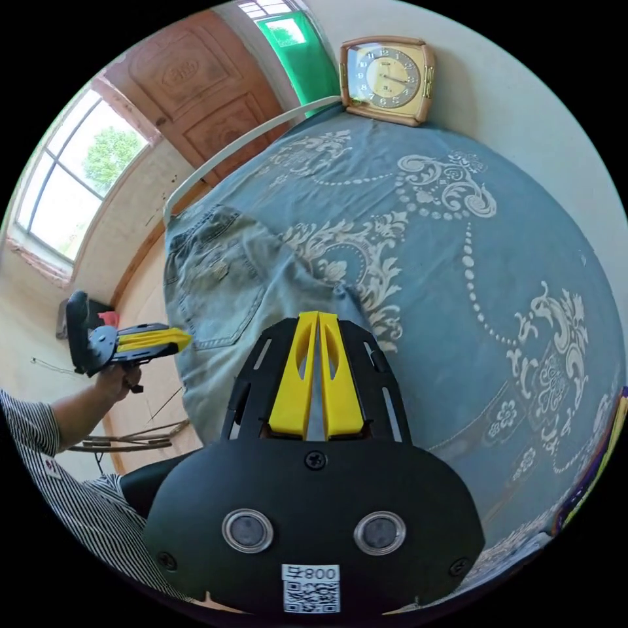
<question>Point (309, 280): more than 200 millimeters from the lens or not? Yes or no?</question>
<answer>yes</answer>
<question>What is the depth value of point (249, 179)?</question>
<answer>Estimated at 49.5 centimeters.</answer>
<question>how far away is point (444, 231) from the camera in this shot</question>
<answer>Maybe 25.7 centimeters.</answer>
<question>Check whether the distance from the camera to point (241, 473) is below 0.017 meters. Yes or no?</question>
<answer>no</answer>
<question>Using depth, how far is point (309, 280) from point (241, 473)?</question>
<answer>About 26.2 centimeters, straight-line.</answer>
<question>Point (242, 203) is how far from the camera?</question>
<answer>That's 45.7 centimeters.</answer>
